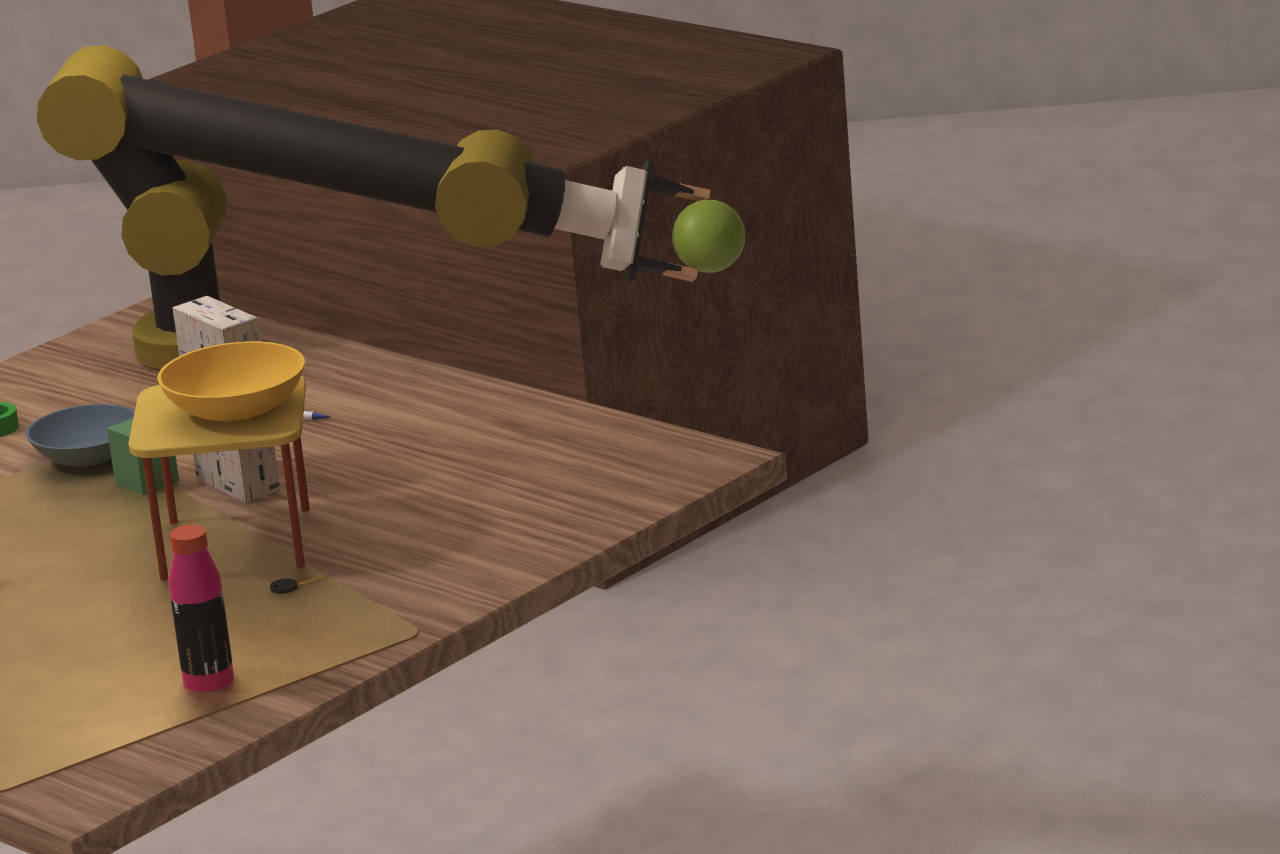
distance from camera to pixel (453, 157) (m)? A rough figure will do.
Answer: 3.8 m
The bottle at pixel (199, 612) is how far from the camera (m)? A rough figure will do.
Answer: 3.2 m
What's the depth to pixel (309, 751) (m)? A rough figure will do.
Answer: 4.8 m
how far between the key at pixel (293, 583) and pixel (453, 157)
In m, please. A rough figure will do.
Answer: 0.6 m
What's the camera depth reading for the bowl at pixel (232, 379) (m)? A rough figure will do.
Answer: 3.5 m
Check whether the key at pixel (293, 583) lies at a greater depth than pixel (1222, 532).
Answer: no
